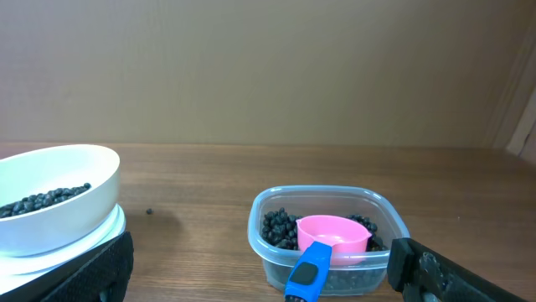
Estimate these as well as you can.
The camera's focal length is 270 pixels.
### Fingertips to the blue handle @ [307, 277], what's the distance?
Approx. 4.6 inches

### How far is the white bowl @ [38, 171] from my fingertips?
Approx. 16.3 inches

### For alignment with the pink scoop @ [336, 231], what lateral step should the arm take?
Right by 3.2 inches

